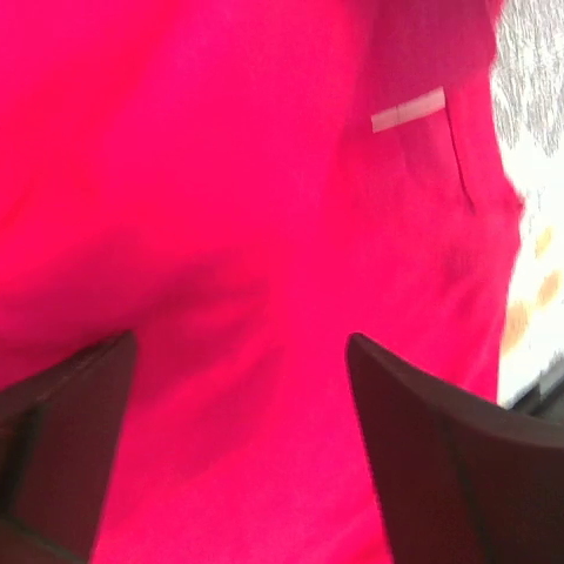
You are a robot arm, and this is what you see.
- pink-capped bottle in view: No
